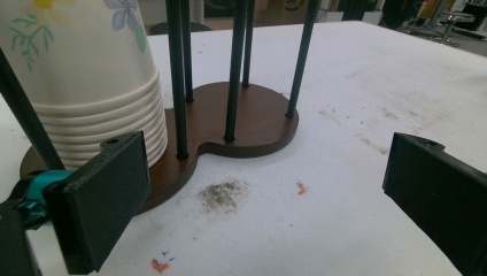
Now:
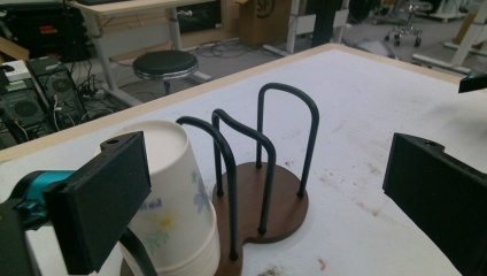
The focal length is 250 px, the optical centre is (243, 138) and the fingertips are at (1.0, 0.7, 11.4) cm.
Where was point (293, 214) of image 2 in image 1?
[275, 130]
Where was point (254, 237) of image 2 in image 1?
[217, 143]
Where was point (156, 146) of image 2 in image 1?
out of view
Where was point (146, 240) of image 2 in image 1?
[13, 35]
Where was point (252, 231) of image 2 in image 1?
[215, 137]
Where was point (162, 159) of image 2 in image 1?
out of view
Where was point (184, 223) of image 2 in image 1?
[80, 20]
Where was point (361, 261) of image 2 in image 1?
[355, 194]
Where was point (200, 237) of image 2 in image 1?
[120, 80]
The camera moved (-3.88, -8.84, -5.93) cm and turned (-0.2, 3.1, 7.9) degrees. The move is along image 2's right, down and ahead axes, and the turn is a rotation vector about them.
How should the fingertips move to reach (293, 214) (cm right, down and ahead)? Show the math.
Same point in image 1: (275, 130)
Lens distortion: small
With the camera's turn undone = (275, 130) rotated by (0.2, -3.1, -7.9) degrees = (260, 126)
Disparity in y = 126 - 214 = -88 px
Pixels from centre = 126 - 138 = -12 px
Depth = (focal length × move down - pixels from centre × move ahead) / disparity = (250 × (-8.84) - (-12) × (-5.93)) / (-88) = (-2210 - 71.16) / (-88) = -2281.16 / (-88) = 25.9 cm
Right of the camera = (x - centre x) × depth / focal length = (293 - 243) × 25.9 / 250 = 5.2 cm
Down from the camera = (y - centre y) × depth / focal length = (214 - 138) × 25.9 / 250 = 7.9 cm
Offset = (right, down, depth) - fingertips = (5.2, 7.9, 25.9) - (1.0, 0.7, 11.4) = (4.2, 7.2, 14.5) cm
Between the fingers? no
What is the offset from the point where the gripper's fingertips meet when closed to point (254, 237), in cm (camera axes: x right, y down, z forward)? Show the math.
Same point in image 1: (217, 143)
Lens distortion: small
With the camera's turn undone = (217, 143) rotated by (0.2, -3.1, -7.9) degrees = (204, 147)
Disparity in y = 147 - 237 = -90 px
Pixels from centre = 147 - 138 = 9 px
Depth = (focal length × move down - pixels from centre × move ahead) / disparity = (250 × (-8.84) - 9 × (-5.93)) / (-90) = (-2210 - (-53.37)) / (-90) = -2156.63 / (-90) = 24.0 cm
Right of the camera = (x - centre x) × depth / focal length = (254 - 243) × 24.0 / 250 = 1.1 cm
Down from the camera = (y - centre y) × depth / focal length = (237 - 138) × 24.0 / 250 = 9.5 cm
Offset = (right, down, depth) - fingertips = (1.1, 9.5, 24.0) - (1.0, 0.7, 11.4) = (0.1, 8.8, 12.6) cm
Between the fingers? no
